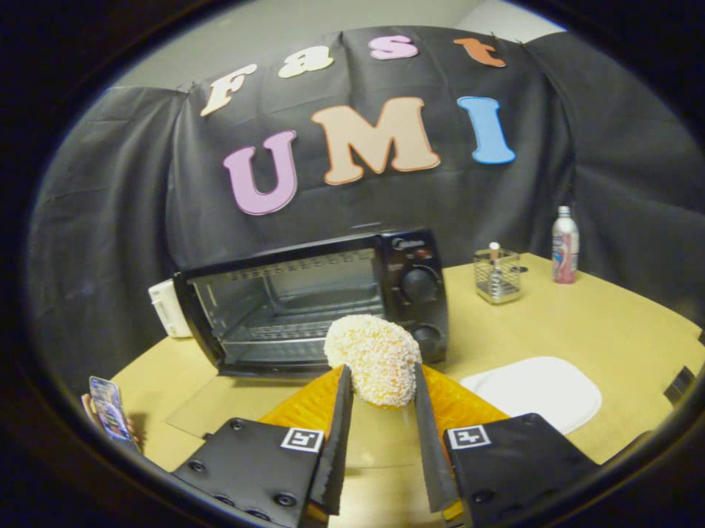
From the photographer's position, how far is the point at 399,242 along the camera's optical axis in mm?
219

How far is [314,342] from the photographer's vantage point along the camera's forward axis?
31.3 centimetres

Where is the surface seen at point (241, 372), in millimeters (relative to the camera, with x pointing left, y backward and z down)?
(165, -283, 173)

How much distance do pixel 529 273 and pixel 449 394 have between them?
594mm

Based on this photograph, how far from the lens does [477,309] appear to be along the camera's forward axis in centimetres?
40.1

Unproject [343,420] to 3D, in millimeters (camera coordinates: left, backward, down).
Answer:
(6, -79, 74)

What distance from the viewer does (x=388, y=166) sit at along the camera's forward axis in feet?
2.12

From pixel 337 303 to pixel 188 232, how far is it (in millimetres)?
743

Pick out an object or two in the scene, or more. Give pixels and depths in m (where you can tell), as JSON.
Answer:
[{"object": "food", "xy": [373, 358], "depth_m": 0.130}, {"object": "white plate", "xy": [540, 391], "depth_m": 0.154}, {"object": "black toaster oven", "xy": [320, 301], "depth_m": 0.472}, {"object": "bottle", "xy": [565, 254], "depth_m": 0.370}, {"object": "control knobs", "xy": [421, 284], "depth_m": 0.217}, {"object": "wire holder", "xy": [497, 276]}]

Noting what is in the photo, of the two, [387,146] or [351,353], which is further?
[387,146]

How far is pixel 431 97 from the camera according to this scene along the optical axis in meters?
0.56

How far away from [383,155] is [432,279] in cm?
56.9

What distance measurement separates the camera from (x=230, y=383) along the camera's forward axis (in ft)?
1.00

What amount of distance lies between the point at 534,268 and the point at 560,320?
326 mm

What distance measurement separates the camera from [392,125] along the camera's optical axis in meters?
0.61

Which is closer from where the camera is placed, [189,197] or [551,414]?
[551,414]

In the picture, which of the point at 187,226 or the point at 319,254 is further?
the point at 187,226

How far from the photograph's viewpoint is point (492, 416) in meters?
0.07
